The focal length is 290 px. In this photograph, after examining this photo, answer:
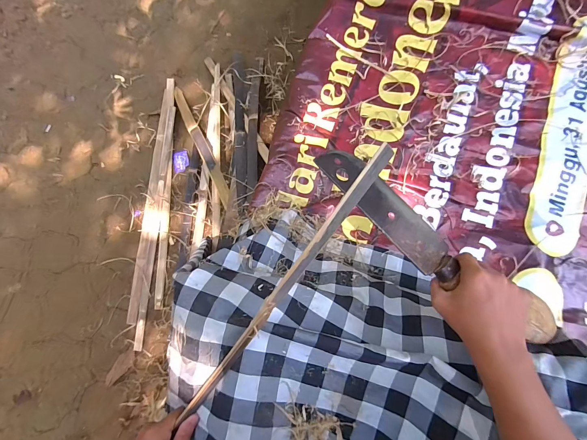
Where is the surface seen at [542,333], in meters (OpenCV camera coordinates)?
(0.310, 0.142, 0.360)

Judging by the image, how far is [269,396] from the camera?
37.9cm

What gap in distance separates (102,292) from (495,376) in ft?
3.853

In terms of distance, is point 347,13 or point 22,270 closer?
point 347,13

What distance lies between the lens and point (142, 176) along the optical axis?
1.105 meters

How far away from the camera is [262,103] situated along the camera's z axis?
1106 millimetres

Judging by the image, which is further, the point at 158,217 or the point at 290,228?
the point at 158,217

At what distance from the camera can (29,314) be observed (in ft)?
3.505

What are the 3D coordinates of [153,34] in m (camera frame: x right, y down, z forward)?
(-0.581, -0.767, 1.199)

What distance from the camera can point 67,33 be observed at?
1.232 m

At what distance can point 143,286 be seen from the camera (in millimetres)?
1024

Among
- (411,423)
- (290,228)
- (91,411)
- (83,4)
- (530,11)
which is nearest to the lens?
(411,423)

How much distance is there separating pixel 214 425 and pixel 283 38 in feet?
4.202

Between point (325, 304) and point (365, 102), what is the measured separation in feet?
1.460

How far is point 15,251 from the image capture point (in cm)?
108.6

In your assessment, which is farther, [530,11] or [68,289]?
[68,289]

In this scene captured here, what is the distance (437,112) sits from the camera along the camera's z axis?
59.9cm

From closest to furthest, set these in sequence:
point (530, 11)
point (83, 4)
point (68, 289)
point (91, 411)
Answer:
point (530, 11), point (91, 411), point (68, 289), point (83, 4)

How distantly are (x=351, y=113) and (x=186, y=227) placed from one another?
0.712 m

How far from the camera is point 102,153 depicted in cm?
114.5

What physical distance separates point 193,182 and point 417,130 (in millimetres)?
782

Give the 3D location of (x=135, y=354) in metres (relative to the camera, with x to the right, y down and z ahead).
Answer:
(-0.542, 0.460, 0.993)

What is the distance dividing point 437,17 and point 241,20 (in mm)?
856
